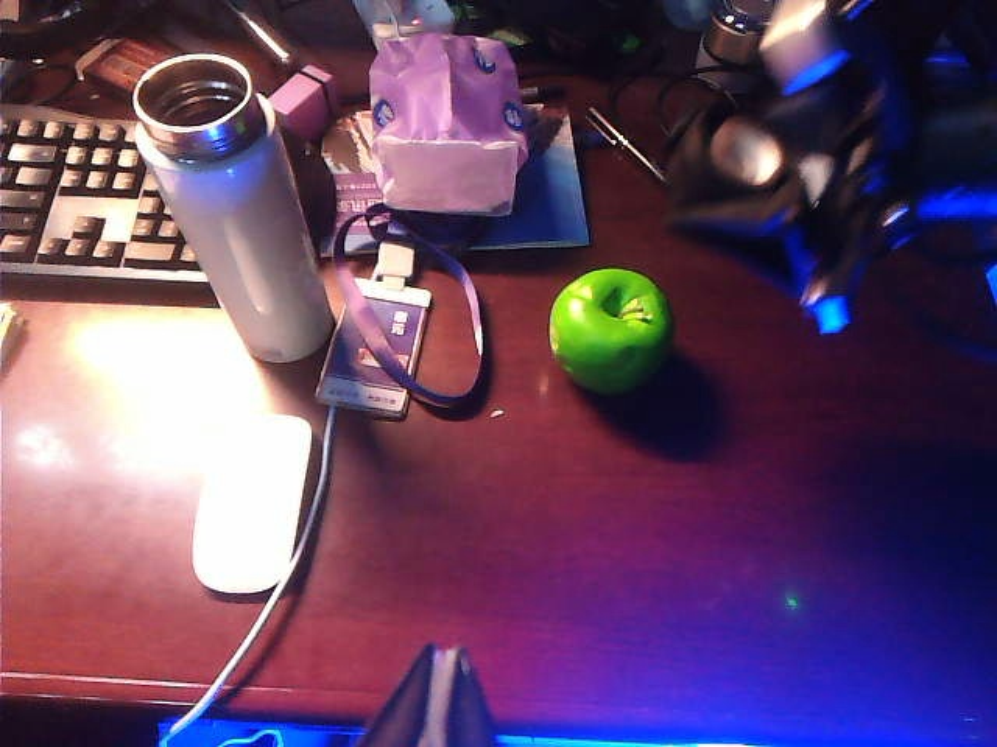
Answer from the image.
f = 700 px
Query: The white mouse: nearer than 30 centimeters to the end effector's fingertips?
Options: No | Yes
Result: No
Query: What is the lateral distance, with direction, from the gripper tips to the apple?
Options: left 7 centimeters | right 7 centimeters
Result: right 7 centimeters
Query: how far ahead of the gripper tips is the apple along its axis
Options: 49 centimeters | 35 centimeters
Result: 35 centimeters
